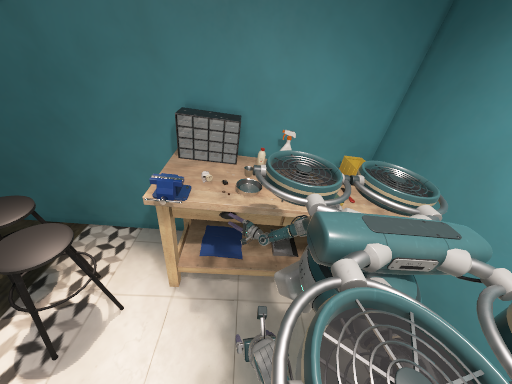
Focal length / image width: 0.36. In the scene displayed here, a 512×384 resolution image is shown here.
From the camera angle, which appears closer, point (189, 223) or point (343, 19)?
point (343, 19)

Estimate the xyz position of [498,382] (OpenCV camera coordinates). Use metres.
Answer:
(0.275, 0.216, 0.227)

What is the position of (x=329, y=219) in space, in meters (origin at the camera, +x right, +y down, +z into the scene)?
(0.151, 0.056, 0.410)

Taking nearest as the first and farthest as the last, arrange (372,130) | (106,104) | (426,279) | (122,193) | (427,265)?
(427,265) → (426,279) → (106,104) → (372,130) → (122,193)

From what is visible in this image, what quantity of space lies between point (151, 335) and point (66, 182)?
4.494ft

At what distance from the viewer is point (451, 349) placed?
0.263m

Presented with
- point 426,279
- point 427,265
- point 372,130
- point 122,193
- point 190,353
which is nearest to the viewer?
point 427,265

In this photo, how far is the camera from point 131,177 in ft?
5.331

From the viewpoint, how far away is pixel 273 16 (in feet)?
3.596

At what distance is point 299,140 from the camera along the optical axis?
150.6 centimetres

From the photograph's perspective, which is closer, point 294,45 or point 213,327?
point 294,45

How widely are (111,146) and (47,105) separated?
408 millimetres

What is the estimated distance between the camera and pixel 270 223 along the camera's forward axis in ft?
3.944

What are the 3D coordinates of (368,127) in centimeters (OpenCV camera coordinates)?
(82.8, -47.5, 147.1)

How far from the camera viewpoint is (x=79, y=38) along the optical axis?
3.657ft

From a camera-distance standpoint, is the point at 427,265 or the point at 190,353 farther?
the point at 190,353

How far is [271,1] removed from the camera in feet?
3.481

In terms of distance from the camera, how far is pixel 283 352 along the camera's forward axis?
0.235 m

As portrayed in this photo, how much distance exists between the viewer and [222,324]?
136.4 cm

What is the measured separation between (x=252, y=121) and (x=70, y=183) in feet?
5.137

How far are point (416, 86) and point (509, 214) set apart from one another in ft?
2.948

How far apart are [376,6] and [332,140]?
757mm

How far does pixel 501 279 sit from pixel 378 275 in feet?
0.671
